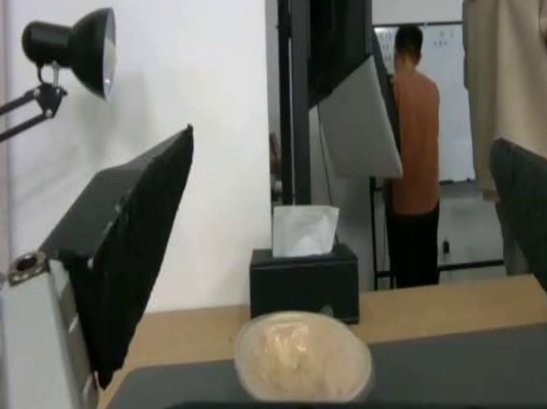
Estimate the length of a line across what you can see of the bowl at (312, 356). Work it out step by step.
Real size ≈ 15.7 cm
Edge pixels: (235, 356), (371, 356)
Apparent size = 371 − 235 = 136 px
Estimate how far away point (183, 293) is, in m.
0.842
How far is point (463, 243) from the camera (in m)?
3.120
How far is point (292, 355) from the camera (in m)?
0.512
